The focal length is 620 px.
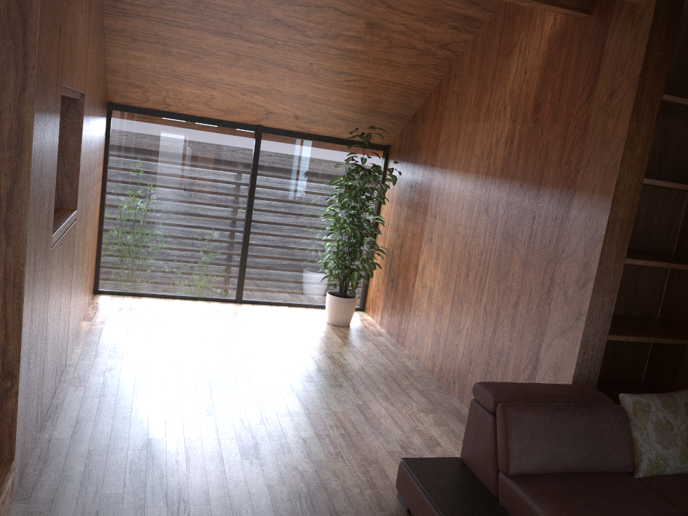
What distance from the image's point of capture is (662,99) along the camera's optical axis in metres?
2.78

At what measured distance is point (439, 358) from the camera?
4296 millimetres

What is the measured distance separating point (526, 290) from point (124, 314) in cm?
299

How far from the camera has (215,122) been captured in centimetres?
515

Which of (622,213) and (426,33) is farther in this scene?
(426,33)

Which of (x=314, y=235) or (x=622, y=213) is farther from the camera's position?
(x=314, y=235)

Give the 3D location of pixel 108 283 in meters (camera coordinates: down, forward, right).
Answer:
(0.22, 5.20, -1.97)

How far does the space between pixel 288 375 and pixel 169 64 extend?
237 centimetres

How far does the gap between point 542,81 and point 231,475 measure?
2595 mm

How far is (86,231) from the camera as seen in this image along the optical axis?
4.13 meters

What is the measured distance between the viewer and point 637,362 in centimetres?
359

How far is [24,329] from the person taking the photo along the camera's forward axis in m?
2.25

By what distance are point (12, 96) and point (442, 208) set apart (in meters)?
3.01

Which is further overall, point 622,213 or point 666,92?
point 666,92

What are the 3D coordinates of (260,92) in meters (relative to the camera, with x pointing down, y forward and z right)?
(-1.28, 4.81, -0.64)

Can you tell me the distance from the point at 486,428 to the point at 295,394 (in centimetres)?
141

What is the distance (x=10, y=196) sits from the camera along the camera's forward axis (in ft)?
6.95

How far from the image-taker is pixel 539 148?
3386 millimetres

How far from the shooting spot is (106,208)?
5067 mm

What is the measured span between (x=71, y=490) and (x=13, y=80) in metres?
1.55

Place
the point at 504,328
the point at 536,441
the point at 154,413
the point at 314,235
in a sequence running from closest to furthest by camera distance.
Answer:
the point at 536,441 → the point at 154,413 → the point at 504,328 → the point at 314,235

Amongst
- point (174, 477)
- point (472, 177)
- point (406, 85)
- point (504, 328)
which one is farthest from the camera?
point (406, 85)

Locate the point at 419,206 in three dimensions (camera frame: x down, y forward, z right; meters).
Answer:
(-0.41, 4.85, 0.59)
